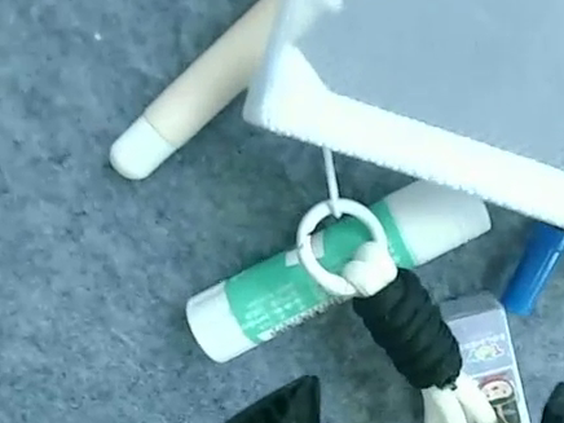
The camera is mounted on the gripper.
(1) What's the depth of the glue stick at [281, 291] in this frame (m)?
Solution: 0.149 metres.
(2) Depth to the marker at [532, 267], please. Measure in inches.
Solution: 6.2 inches.
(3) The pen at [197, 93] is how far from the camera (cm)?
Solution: 14.3 centimetres.
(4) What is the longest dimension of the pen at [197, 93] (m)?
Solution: 0.053 metres.
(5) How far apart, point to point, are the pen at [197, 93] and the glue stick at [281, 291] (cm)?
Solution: 5.3 centimetres.
